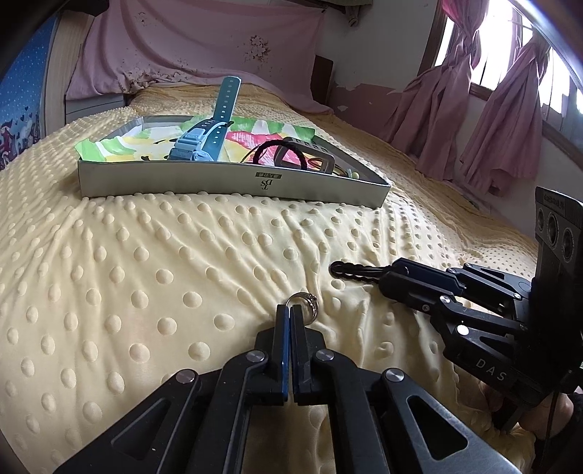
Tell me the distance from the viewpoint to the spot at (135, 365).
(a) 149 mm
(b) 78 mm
(b) 78 mm
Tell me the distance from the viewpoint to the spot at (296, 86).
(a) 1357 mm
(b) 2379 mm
(a) 1357 mm
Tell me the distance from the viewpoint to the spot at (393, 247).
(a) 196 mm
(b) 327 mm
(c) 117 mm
(a) 196 mm
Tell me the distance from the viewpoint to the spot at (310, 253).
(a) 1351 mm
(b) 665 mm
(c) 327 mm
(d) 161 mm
(d) 161 mm
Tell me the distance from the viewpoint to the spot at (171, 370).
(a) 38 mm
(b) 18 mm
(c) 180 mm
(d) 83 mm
(d) 83 mm
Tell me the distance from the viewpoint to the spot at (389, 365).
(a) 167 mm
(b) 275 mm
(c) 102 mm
(c) 102 mm
